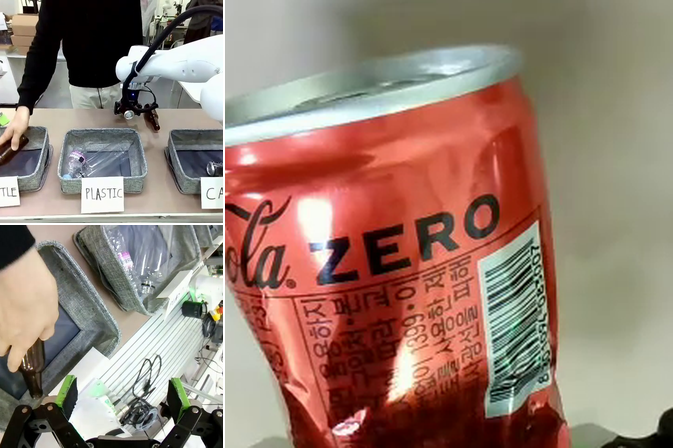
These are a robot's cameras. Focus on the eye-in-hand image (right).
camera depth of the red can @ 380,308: 3 inches.
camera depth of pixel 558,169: 5 inches.
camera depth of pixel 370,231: 3 inches.
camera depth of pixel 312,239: 3 inches.
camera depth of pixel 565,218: 6 inches.
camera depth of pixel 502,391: 4 inches.
